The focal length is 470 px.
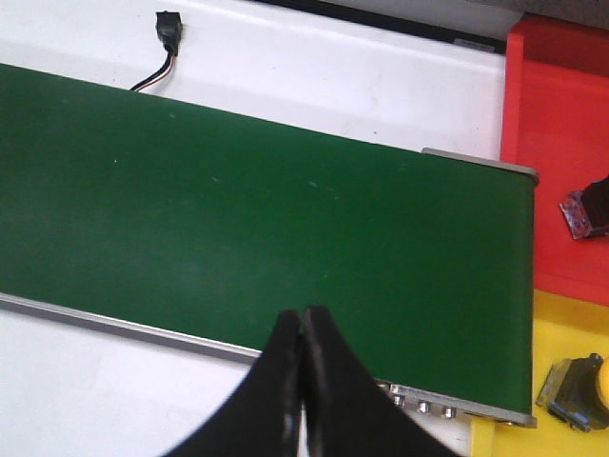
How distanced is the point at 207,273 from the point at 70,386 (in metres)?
0.128

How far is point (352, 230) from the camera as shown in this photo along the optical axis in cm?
28.8

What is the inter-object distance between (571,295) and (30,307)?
336 mm

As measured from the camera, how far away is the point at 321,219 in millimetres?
290

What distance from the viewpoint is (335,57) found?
17.01 inches

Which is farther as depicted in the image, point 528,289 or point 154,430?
point 154,430

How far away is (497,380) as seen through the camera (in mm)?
257

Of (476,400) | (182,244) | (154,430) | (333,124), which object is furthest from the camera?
(333,124)

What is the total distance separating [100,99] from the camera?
315mm

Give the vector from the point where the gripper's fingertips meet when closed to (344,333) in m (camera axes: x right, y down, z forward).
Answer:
(0.021, 0.033, 0.146)

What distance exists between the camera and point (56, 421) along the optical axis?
0.982 ft

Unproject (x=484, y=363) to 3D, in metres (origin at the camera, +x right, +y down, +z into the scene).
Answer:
(0.101, 0.080, 0.260)

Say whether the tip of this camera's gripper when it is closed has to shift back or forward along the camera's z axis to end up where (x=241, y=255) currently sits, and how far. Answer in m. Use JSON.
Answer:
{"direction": "forward", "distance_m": 0.161}

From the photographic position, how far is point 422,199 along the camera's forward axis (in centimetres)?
29.8

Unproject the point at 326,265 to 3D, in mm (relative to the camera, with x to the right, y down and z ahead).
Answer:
(15, 28, 278)

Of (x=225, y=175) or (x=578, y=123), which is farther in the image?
(x=578, y=123)

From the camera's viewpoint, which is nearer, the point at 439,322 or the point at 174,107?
the point at 439,322

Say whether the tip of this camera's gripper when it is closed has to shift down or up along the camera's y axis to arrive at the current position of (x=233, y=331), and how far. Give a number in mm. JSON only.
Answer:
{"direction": "down", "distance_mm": 31}

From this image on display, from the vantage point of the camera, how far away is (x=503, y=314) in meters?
0.272

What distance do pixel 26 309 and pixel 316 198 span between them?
0.190 meters

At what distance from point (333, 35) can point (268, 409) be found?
0.423 meters

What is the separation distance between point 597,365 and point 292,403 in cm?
27.9

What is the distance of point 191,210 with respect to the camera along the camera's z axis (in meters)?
0.287

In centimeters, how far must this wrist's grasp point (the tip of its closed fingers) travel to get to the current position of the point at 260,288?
15.7

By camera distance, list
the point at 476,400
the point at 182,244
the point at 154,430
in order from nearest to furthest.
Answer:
1. the point at 476,400
2. the point at 182,244
3. the point at 154,430

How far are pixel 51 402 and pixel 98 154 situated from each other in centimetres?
16.1

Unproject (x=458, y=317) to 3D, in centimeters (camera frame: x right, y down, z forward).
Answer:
(9.0, 5.7, 27.0)
